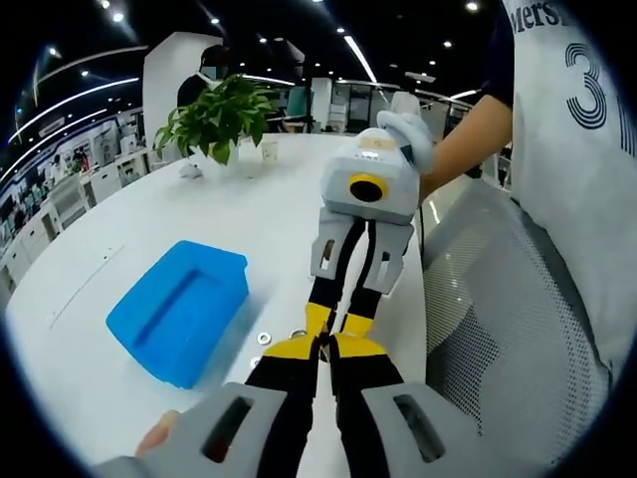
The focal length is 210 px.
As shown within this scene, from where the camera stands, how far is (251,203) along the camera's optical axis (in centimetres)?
46.7

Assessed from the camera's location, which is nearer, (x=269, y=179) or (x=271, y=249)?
(x=271, y=249)

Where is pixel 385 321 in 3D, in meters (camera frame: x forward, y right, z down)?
(0.228, 0.075, 0.096)

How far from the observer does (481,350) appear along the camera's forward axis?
0.16m

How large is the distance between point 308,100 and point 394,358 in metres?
1.91

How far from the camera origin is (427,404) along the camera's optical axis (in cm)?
4.2

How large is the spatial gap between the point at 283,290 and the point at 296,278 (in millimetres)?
27

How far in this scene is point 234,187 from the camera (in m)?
0.55

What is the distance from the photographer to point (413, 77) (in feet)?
12.96

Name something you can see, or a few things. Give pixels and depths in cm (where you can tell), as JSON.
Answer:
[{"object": "mesh chair", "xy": [498, 330]}, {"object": "potted plant", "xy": [214, 114], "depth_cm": 43.3}]

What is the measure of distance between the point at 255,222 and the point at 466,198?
0.39 meters

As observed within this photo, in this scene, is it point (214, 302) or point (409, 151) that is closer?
point (409, 151)

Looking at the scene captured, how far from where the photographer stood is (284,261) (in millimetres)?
310

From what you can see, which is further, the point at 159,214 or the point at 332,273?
the point at 159,214

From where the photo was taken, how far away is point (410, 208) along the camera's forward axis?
0.14m

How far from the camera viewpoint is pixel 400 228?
0.551 ft

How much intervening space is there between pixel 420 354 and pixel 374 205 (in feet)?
0.56

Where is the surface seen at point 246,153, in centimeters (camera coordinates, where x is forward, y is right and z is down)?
(93.4, -37.7, -42.9)
